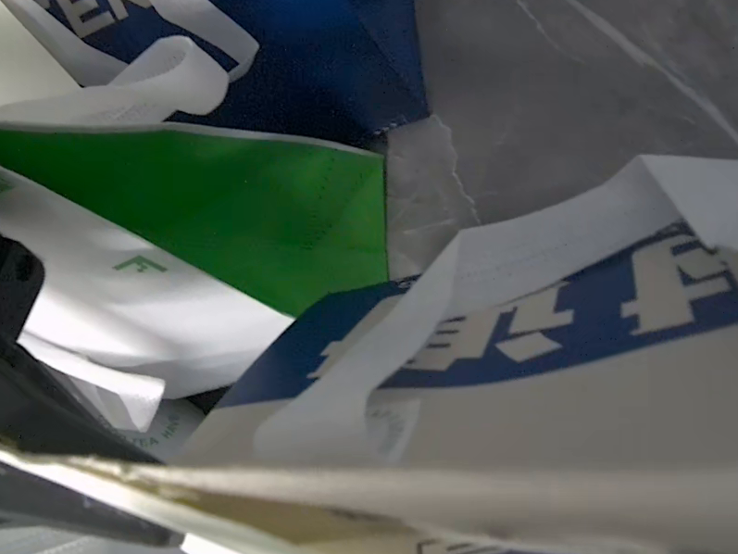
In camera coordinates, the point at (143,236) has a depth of 19.9 cm.
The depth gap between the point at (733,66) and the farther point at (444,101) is 5.5 cm.
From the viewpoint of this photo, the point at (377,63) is 31.7 cm away.
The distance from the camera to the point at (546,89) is 35.8 cm.
